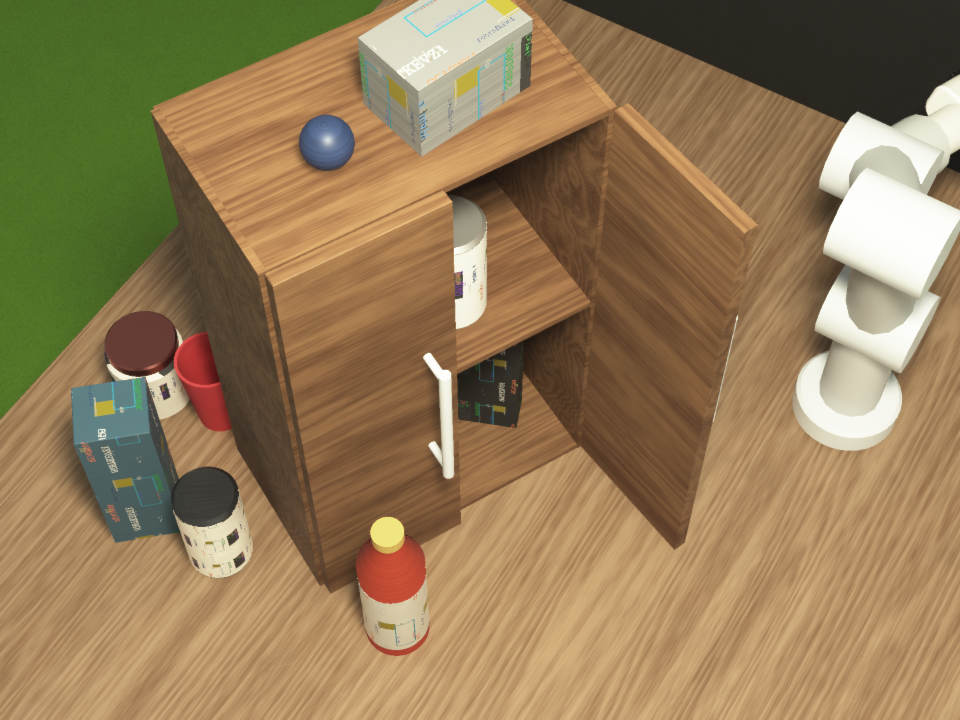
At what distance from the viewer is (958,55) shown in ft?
5.908

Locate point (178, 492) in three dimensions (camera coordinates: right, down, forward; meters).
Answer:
(-0.292, 0.128, 1.559)

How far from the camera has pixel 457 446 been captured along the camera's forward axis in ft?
5.045

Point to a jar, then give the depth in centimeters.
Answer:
(147, 357), 166.9 centimeters

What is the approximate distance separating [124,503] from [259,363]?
0.327 m

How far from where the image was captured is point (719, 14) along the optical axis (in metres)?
1.957

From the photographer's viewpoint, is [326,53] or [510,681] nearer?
[326,53]

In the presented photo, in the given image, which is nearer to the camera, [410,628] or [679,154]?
[679,154]

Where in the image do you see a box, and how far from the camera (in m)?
(444, 66), 1.200 m

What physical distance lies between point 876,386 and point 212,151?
2.503ft

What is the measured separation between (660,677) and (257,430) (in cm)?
46.3

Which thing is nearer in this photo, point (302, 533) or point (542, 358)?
point (302, 533)

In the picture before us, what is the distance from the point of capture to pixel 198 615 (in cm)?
162.0

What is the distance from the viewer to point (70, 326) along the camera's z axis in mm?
2599

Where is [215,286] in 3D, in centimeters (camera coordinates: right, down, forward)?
(-22.7, -6.3, 137.9)

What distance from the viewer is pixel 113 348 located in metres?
1.676

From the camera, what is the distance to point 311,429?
136.7 centimetres

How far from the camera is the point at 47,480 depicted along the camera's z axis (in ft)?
5.595

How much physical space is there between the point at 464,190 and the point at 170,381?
0.384 metres
